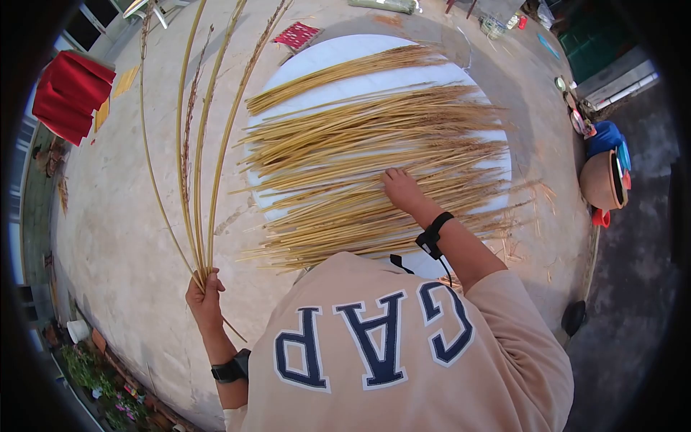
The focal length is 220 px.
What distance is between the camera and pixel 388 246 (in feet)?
1.901

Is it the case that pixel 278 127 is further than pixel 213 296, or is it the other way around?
pixel 278 127

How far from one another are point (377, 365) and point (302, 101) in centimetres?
65.8

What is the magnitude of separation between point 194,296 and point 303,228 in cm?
33.5

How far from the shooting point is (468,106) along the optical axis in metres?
0.601

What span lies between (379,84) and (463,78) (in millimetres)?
355

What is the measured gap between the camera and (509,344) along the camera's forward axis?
0.157m

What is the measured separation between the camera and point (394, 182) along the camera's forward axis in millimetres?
498

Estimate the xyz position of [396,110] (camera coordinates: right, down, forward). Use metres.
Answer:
(0.143, -0.297, 0.579)

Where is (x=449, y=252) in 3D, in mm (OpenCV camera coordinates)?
(191, 73, 381)

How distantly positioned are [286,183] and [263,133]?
160 millimetres

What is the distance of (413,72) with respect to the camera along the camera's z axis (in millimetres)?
636

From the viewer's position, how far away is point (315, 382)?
15.8cm

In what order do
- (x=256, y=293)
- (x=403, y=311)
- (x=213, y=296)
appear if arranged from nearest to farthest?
(x=403, y=311) → (x=213, y=296) → (x=256, y=293)

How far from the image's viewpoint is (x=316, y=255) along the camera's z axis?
1.875ft

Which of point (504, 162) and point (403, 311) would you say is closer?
point (403, 311)

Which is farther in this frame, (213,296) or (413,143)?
(413,143)

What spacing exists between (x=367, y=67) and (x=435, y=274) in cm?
68.3

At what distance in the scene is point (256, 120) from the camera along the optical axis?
0.589 meters

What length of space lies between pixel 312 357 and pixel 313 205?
0.433 meters

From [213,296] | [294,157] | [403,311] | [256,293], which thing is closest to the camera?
[403,311]

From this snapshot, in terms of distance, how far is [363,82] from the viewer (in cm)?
61.2

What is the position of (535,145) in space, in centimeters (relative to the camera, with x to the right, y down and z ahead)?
(184.1, -66.3, 149.7)
